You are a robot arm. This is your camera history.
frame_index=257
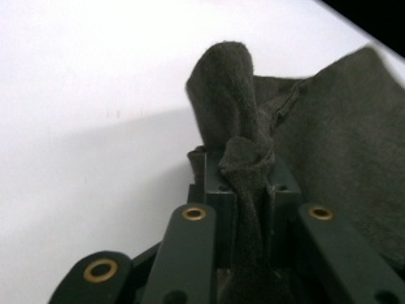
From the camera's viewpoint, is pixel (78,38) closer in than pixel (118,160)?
Nope
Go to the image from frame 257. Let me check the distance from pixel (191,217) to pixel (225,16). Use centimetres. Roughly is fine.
Around 31 centimetres, point to point.
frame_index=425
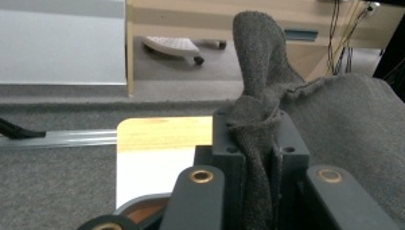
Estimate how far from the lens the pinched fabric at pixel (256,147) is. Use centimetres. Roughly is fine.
The depth is 8 centimetres.
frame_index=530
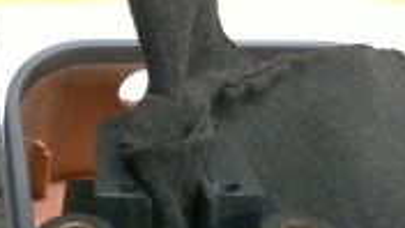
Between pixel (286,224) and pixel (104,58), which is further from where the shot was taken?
Pixel (104,58) is the more distant one.
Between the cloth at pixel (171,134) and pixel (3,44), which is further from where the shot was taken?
Pixel (3,44) is deeper.
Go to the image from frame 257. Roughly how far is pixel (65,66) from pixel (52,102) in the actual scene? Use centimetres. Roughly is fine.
Somewhere around 4 centimetres.
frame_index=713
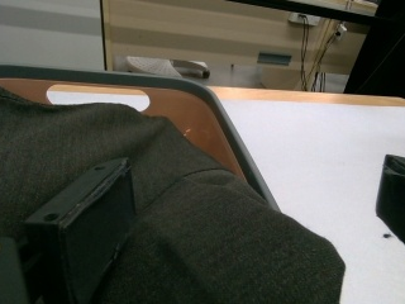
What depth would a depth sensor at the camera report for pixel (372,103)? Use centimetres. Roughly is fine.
59 centimetres.
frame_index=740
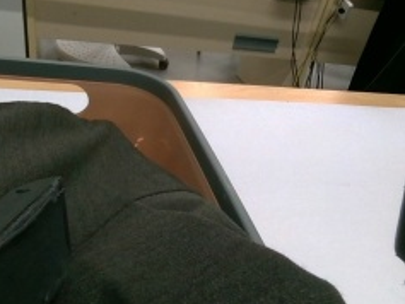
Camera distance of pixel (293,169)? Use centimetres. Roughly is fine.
That's 37 centimetres.
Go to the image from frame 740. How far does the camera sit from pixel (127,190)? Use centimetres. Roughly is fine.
Around 18 centimetres.
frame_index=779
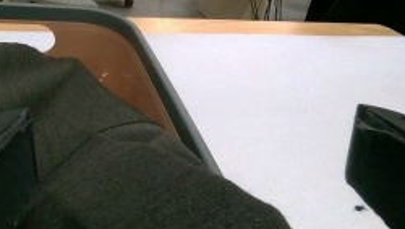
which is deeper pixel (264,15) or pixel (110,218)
Probably pixel (264,15).
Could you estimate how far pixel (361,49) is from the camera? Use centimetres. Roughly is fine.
The camera is 56 centimetres from pixel (361,49).
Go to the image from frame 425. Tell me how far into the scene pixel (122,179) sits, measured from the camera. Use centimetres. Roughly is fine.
I'd estimate 36 centimetres.
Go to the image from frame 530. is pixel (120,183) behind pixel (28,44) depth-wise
Nope
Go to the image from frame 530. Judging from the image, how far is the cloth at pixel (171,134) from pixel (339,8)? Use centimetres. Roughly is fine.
41 centimetres or so.
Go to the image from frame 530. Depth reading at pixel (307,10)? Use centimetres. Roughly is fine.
45 centimetres, roughly.
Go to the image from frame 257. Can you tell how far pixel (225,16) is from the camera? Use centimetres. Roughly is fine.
It's about 32 centimetres away.
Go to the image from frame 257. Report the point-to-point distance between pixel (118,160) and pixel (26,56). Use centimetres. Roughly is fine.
Approximately 10 centimetres.
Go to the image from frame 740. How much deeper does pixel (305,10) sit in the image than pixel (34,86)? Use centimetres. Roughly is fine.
Roughly 115 centimetres.
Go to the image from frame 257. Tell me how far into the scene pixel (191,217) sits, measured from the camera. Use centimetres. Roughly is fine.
Somewhere near 7 centimetres.
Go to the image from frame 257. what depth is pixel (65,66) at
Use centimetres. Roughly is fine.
Roughly 19 centimetres from the viewpoint.
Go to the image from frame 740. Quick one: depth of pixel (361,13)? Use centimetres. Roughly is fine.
167 centimetres or so.
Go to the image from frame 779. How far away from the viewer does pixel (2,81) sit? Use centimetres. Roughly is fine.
18 centimetres from the camera.
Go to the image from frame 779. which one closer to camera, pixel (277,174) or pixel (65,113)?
The closer one is pixel (65,113).
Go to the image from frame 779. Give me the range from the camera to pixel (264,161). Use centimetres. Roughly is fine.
Roughly 30 centimetres from the viewpoint.
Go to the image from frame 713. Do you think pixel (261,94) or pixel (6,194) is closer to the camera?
Closer: pixel (6,194)
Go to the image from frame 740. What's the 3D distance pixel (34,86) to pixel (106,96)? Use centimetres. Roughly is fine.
I'd say 23 centimetres.
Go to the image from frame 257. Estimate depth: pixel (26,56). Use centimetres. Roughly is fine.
Somewhere near 19 centimetres.
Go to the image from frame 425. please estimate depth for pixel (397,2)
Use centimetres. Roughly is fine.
The camera is 116 centimetres from pixel (397,2).
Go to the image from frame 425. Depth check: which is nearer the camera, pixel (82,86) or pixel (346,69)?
Pixel (82,86), by the look of it.
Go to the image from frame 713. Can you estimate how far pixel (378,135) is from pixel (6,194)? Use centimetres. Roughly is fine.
approx 48 centimetres
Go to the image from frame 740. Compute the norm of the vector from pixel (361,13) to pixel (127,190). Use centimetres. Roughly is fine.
Straight line: 177 centimetres.
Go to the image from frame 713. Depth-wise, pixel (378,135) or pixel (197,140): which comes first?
The nearer one is pixel (197,140).
